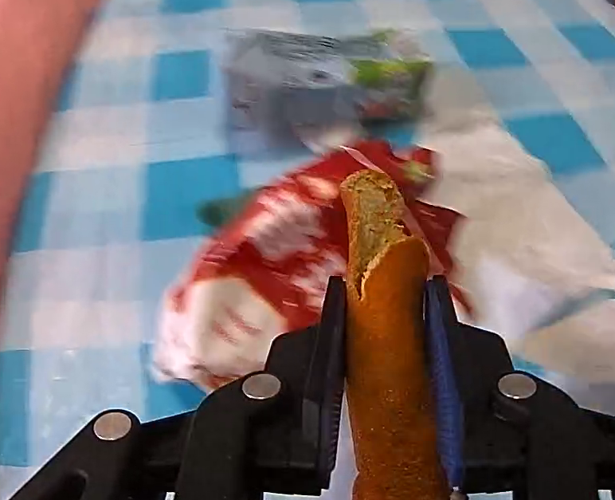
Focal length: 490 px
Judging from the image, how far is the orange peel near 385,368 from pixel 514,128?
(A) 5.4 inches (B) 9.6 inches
B
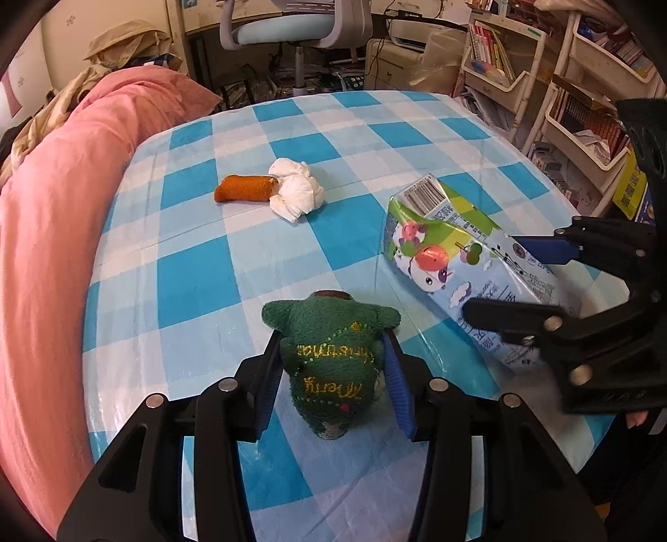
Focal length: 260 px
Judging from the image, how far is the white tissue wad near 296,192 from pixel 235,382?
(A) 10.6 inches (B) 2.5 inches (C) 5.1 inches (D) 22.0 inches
C
